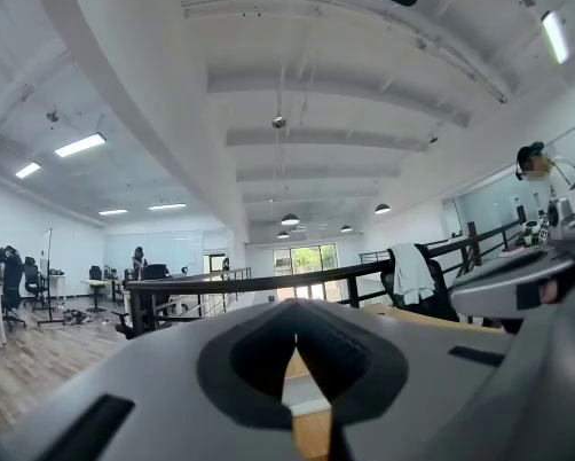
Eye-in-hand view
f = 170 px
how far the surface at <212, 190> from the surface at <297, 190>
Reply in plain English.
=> Measured point to point, the surface at <212, 190> and the surface at <297, 190> are 3.47 m apart.
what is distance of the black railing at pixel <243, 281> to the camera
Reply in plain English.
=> Seen from the camera, the black railing at pixel <243, 281> lies at a depth of 1.13 m.
